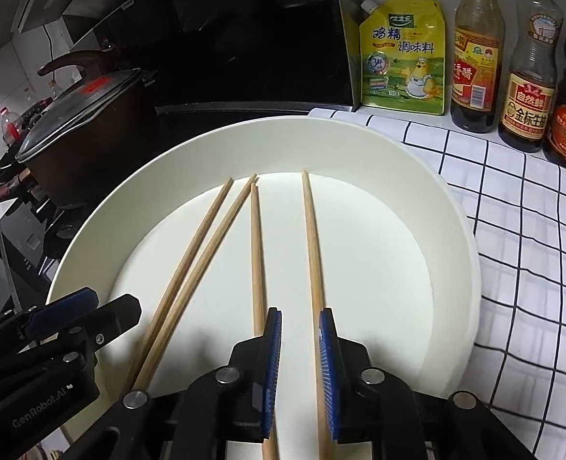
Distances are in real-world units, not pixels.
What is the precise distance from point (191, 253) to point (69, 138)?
178mm

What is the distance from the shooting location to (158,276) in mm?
237

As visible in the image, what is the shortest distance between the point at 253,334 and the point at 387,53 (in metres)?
0.40

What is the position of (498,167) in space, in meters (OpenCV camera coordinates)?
(0.226, -0.071, 0.250)

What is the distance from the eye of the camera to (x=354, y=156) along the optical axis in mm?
233

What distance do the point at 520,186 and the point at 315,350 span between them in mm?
266

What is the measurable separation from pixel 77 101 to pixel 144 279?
0.683 ft

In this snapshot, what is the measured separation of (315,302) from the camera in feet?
0.60

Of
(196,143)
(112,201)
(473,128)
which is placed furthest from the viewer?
(473,128)

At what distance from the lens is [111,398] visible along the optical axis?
0.17m

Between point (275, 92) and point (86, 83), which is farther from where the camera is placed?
point (275, 92)

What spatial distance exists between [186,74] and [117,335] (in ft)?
1.80

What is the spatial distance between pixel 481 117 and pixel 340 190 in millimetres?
238

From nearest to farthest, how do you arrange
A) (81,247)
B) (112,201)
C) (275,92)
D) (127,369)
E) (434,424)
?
(434,424) < (127,369) < (81,247) < (112,201) < (275,92)

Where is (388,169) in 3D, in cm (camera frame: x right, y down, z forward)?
(7.8, -4.6, 20.9)

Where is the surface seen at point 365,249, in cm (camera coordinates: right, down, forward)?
(5.9, 1.3, 20.8)

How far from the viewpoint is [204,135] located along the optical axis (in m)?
0.27

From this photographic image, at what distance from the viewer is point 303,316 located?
0.18 meters

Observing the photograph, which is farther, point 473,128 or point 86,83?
point 473,128

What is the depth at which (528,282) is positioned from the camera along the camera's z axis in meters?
0.18

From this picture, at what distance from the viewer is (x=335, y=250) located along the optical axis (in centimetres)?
21.3

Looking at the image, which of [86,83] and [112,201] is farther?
[86,83]

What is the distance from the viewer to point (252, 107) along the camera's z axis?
1.635 feet
